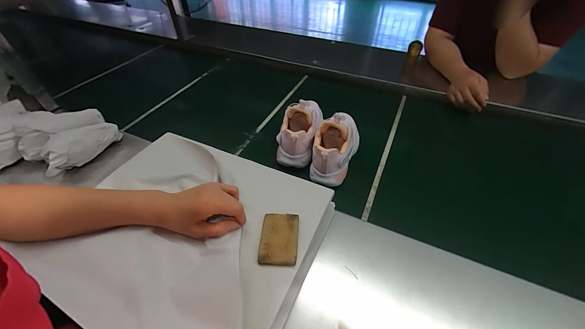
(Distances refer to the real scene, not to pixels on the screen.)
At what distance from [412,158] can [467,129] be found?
187mm

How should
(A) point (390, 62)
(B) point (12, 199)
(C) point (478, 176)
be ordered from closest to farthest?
(B) point (12, 199) → (C) point (478, 176) → (A) point (390, 62)

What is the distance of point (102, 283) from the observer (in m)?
0.305

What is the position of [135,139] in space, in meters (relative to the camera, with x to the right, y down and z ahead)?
(-0.367, -0.058, 0.609)

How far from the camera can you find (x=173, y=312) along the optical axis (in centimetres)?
28.6

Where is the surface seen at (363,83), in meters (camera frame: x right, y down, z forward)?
(0.228, -0.257, 0.829)

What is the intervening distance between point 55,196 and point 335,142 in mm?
466

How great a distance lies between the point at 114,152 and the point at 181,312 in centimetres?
44.0

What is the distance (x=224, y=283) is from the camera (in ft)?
1.004

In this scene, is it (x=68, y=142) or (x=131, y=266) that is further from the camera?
(x=68, y=142)

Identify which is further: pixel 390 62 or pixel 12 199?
pixel 390 62

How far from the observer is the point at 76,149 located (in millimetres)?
513

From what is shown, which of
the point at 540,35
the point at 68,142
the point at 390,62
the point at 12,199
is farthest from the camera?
the point at 390,62

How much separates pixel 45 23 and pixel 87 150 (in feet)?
4.142

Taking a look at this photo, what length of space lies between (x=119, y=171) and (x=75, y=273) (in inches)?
6.68

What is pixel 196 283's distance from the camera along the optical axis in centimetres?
31.0

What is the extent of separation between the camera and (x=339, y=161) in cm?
49.2

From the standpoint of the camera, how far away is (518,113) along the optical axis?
665mm

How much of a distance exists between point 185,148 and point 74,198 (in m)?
0.174

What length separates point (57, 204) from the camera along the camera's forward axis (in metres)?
0.345

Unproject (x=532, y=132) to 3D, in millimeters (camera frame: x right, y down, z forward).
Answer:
(615, -82, 666)

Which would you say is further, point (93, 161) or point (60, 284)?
point (93, 161)

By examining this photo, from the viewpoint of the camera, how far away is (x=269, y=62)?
922mm
